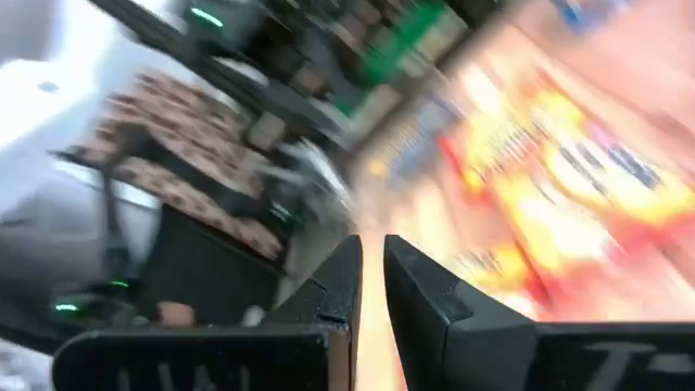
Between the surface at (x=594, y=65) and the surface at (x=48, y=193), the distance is 247.5 cm.
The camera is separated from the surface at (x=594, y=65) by 35.3 cm.
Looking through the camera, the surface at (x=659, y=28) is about 31.4 cm away.
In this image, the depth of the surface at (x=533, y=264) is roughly 26.4 cm.
